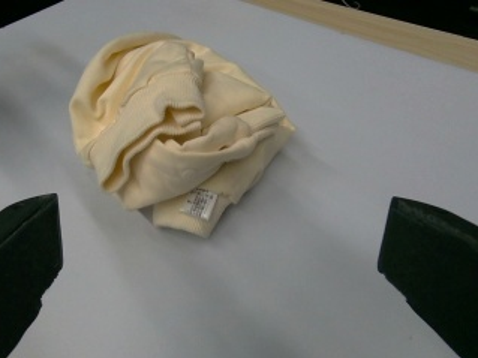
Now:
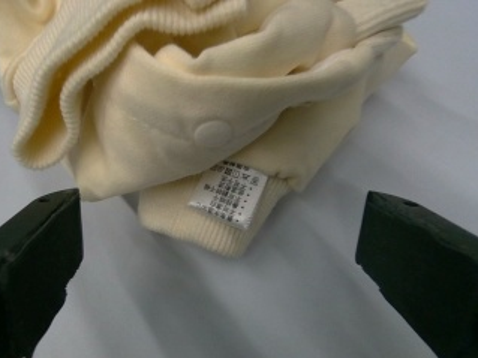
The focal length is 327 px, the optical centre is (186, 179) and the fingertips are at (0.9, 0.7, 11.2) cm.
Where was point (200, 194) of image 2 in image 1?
[185, 204]
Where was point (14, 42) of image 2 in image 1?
[85, 131]
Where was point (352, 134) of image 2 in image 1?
[266, 173]
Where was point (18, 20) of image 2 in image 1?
[86, 119]
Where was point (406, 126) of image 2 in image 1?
[297, 168]
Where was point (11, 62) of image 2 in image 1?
[86, 142]
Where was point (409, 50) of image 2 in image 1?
[291, 131]
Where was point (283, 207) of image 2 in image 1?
[230, 212]
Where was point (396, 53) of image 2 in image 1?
[285, 132]
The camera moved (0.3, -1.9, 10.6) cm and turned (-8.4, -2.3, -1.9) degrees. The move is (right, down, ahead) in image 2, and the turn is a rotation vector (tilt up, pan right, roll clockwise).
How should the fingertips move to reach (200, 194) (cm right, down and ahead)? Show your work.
In image 1: (185, 204)
Lens distortion: small
Corrected for the turn = (185, 204) rotated by (8.4, 2.3, 1.9) degrees = (198, 156)
Disparity in y = 156 - 194 = -38 px
Pixels from centre = 156 - 179 = -23 px
Depth = (focal length * move down - pixels from centre * move ahead) / disparity = (327 * (-1.9) - (-23) * 10.6) / (-38) = (-621.3 - (-243.8)) / (-38) = -377.5 / (-38) = 9.9 cm
Right of the camera = (x - centre x) * depth / focal length = (200 - 186) * 9.9 / 327 = 0.4 cm
Down from the camera = (y - centre y) * depth / focal length = (194 - 179) * 9.9 / 327 = 0.5 cm
From the fingertips = (right, down, depth) - fingertips = (0.4, 0.5, 9.9) - (0.9, 0.7, 11.2) = (-0.5, -0.2, -1.3) cm
Between the fingers? yes
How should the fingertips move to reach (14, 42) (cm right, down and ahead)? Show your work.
In image 1: (85, 131)
Lens distortion: small
Corrected for the turn = (85, 131) rotated by (8.4, 2.3, 1.9) degrees = (99, 78)
Disparity in x = 99 - 14 = 85 px
Pixels from centre = 99 - 186 = -87 px
Depth = (focal length * move right - pixels from centre * move ahead) / disparity = (327 * 0.3 - (-87) * 10.6) / 85 = (98.1 - (-922.2)) / 85 = 1020.3 / 85 = 12.0 cm
Right of the camera = (x - centre x) * depth / focal length = (14 - 186) * 12.0 / 327 = -6.3 cm
Down from the camera = (y - centre y) * depth / focal length = (42 - 179) * 12.0 / 327 = -5.0 cm
From the fingertips = (right, down, depth) - fingertips = (-6.3, -5.0, 12.0) - (0.9, 0.7, 11.2) = (-7.2, -5.7, 0.8) cm
Between the fingers? no
